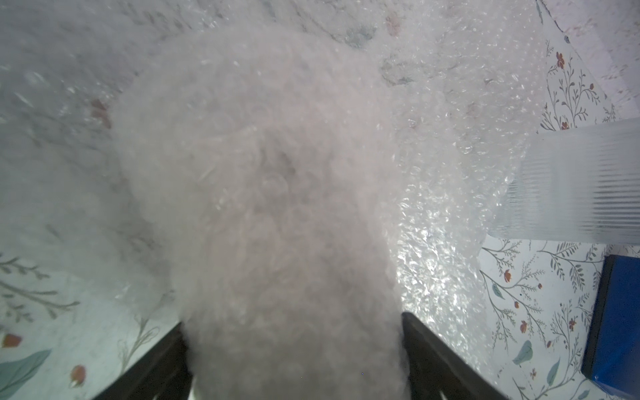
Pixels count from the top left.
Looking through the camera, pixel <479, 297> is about 186 mm away.
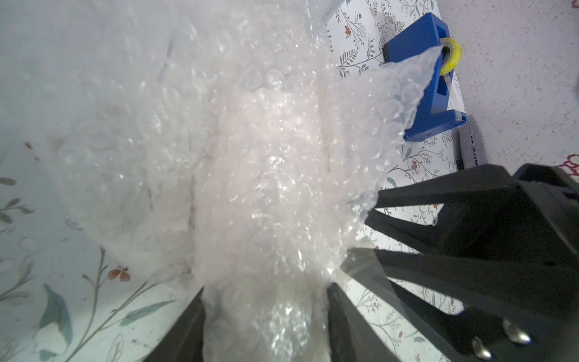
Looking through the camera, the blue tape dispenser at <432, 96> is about 283 mm away.
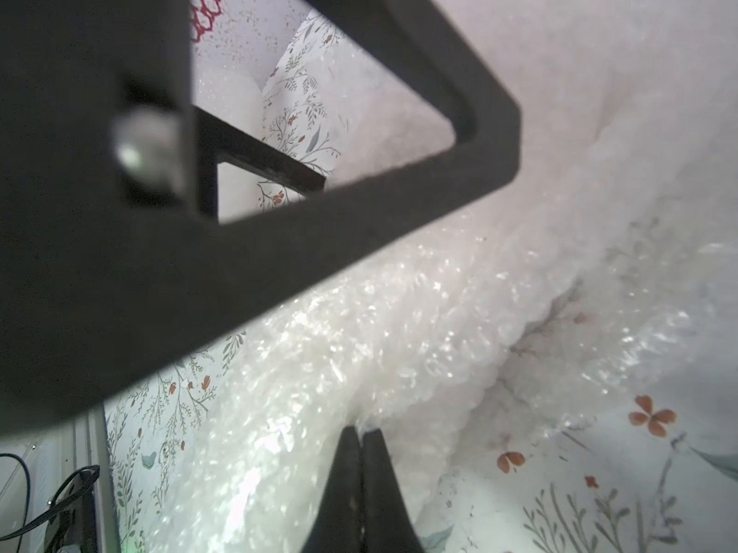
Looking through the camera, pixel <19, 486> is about 438 mm away.
